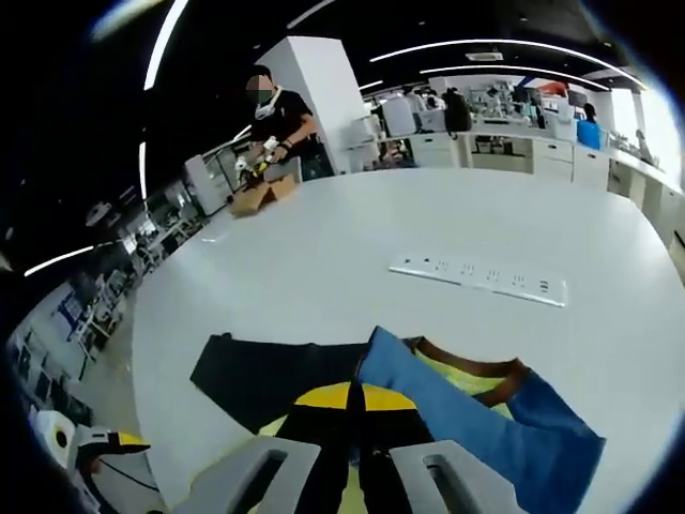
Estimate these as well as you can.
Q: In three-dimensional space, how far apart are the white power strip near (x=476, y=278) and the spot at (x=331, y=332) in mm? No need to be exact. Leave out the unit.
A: 229
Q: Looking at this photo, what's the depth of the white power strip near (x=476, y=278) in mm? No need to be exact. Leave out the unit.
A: 302
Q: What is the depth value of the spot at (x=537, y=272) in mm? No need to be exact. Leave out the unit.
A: 266
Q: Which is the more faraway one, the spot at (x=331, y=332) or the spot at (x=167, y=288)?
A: spot at (x=167, y=288)
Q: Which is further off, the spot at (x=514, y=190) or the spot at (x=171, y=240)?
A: spot at (x=171, y=240)
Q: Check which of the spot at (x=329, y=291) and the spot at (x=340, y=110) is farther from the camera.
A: spot at (x=340, y=110)
